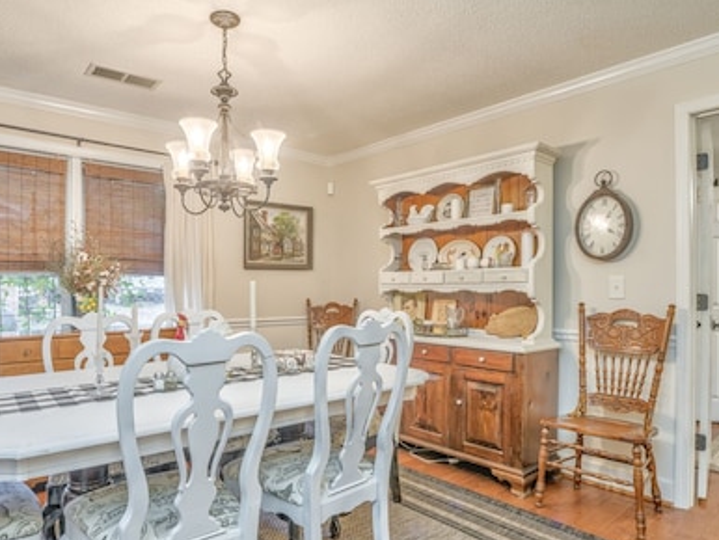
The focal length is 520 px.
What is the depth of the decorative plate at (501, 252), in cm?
370.6
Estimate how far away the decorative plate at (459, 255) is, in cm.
401.6
